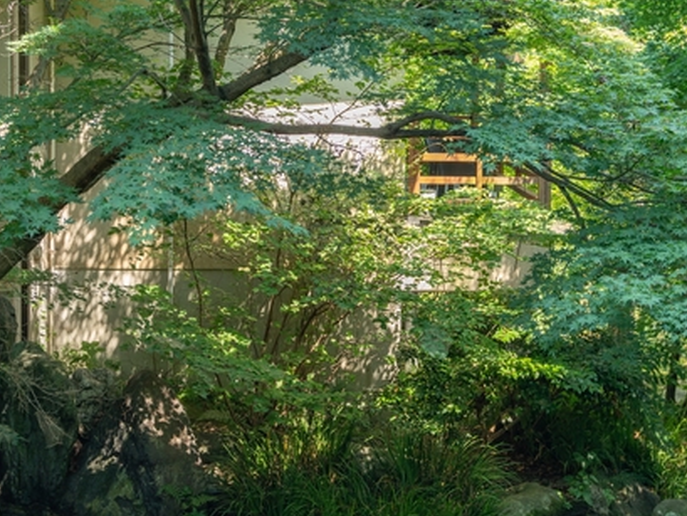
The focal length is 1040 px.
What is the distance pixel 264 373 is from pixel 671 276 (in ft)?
11.9

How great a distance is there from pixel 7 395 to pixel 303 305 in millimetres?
2363

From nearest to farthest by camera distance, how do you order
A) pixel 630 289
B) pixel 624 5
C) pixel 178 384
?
pixel 630 289
pixel 624 5
pixel 178 384

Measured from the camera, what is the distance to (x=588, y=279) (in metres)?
4.85

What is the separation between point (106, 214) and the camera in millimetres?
4102

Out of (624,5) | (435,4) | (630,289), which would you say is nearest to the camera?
(630,289)

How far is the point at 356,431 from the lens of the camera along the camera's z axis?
27.0 ft

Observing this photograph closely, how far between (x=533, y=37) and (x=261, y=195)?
8.67 ft

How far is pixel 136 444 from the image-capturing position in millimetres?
8044

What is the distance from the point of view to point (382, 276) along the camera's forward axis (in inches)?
326

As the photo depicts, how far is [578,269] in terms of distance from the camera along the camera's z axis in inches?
192

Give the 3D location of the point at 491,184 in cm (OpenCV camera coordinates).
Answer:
(139, -69, 973)

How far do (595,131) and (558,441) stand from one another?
4276 mm

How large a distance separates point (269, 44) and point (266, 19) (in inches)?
32.4

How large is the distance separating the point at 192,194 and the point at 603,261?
6.31 ft

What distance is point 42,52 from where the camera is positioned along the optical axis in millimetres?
5430

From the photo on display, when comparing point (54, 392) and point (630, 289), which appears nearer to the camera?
point (630, 289)

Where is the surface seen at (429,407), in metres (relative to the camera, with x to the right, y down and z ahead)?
(0.69, 1.20, 8.30)

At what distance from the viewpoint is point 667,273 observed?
182 inches

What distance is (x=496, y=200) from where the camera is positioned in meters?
8.46

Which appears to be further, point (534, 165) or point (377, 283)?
point (377, 283)

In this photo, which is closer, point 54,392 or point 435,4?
point 435,4

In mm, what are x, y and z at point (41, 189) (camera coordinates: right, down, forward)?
(-1267, -287, 4520)
